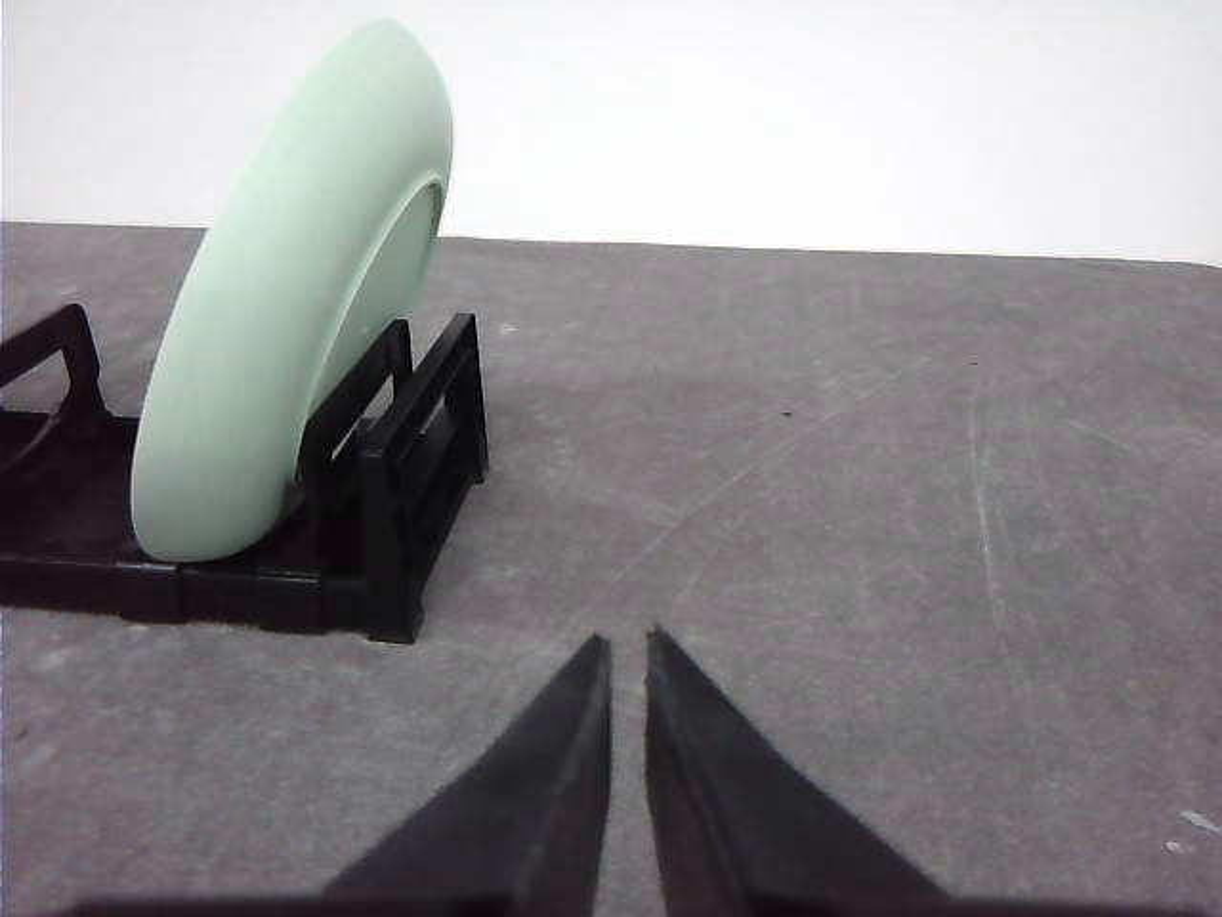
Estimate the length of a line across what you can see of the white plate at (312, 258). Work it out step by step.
Real size: about 17.6 cm
Edges: (143, 547), (433, 64)
Apparent size = sqrt((433 - 143)^2 + (547 - 64)^2) = 563 px
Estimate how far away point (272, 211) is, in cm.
22.1
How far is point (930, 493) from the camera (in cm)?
39.3
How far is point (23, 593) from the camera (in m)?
0.31
